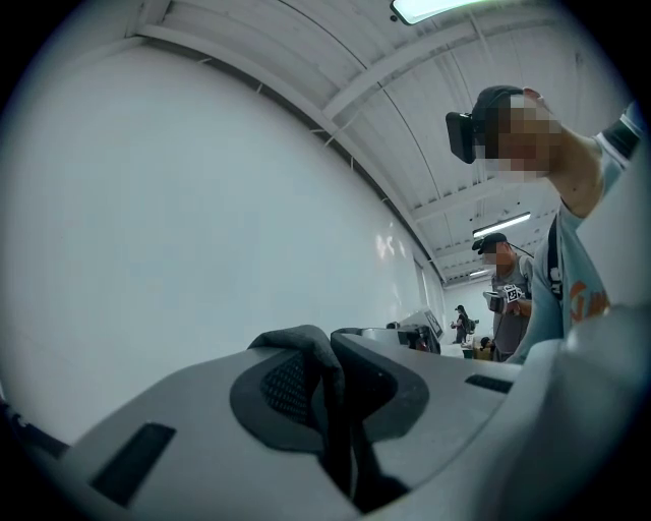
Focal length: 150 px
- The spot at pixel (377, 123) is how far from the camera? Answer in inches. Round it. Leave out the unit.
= 48
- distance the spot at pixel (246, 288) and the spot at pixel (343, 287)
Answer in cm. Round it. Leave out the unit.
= 54
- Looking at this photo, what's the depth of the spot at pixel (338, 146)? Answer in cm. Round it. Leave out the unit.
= 140
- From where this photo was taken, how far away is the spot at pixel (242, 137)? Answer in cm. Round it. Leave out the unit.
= 65
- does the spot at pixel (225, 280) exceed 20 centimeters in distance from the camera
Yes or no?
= Yes.
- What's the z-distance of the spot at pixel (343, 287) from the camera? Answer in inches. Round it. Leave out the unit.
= 34
